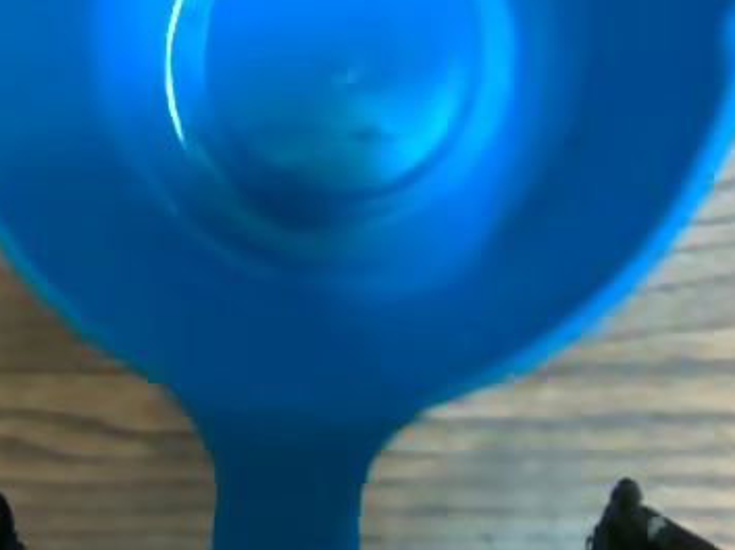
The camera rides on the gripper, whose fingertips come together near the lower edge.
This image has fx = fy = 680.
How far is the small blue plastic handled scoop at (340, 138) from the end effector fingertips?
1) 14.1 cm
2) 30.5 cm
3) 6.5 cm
3
